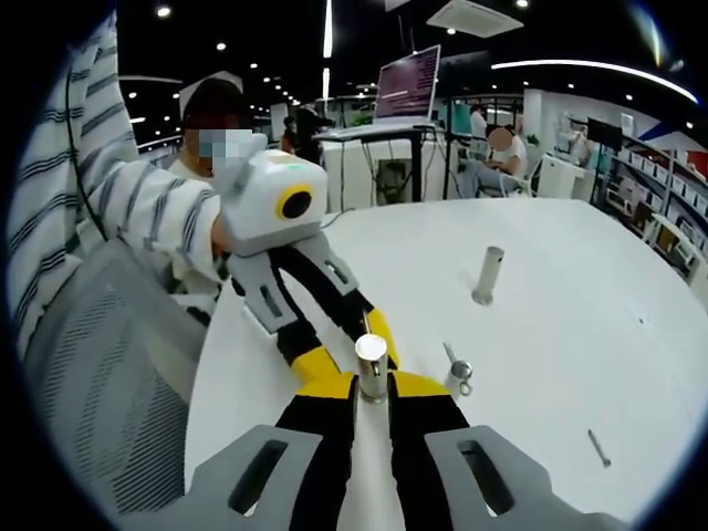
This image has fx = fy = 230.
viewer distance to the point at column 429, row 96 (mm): 451
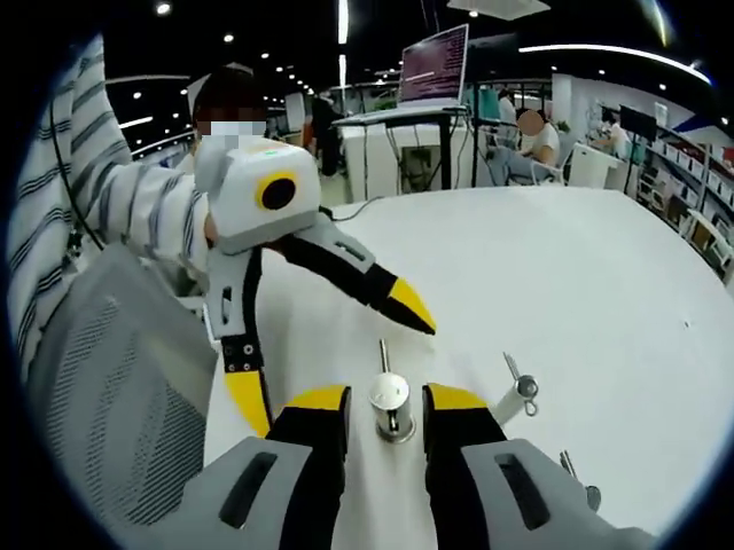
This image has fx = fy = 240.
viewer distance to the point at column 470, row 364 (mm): 173
